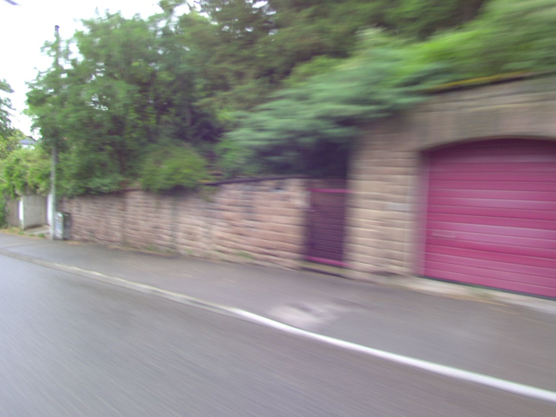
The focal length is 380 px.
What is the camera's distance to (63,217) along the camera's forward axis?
14342mm

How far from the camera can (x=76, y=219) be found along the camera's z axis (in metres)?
14.3

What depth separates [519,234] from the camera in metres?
5.93

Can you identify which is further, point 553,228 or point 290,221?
point 290,221

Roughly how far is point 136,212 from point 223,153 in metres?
3.29

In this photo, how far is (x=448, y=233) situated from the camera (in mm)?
6476

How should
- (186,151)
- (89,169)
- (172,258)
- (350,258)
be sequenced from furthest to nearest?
(89,169)
(186,151)
(172,258)
(350,258)

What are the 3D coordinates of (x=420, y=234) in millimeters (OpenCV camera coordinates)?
(2425, 422, 6735)

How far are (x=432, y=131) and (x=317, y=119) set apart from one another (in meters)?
1.82

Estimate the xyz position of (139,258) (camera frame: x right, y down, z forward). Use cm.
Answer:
(-352, 123, 943)

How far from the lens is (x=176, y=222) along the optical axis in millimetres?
10154

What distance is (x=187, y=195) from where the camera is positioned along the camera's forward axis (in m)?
9.86

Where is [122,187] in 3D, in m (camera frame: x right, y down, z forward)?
(-4.98, -0.66, 11.80)

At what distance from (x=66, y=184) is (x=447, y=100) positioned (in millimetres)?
13742

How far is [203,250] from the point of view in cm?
953

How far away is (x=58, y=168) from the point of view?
15.0 metres

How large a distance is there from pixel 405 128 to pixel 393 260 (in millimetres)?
2118

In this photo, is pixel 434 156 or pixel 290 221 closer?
pixel 434 156

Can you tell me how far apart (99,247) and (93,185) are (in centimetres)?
216

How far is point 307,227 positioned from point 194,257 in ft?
10.7

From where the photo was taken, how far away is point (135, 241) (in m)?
11.5

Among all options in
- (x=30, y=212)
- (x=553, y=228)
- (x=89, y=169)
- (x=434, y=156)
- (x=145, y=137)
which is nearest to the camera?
(x=553, y=228)

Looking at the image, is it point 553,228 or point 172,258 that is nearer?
point 553,228
